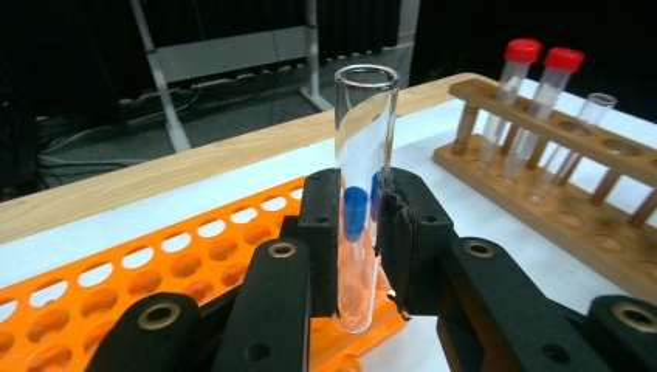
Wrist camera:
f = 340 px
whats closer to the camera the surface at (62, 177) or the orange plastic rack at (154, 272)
The orange plastic rack at (154, 272).
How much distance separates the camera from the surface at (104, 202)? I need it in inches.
13.3 inches.
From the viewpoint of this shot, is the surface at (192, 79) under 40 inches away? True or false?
False.
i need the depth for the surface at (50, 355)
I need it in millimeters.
155 millimeters.
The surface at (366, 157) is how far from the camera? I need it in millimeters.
75 millimeters.
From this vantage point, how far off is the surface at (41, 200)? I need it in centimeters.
33.9 centimeters.
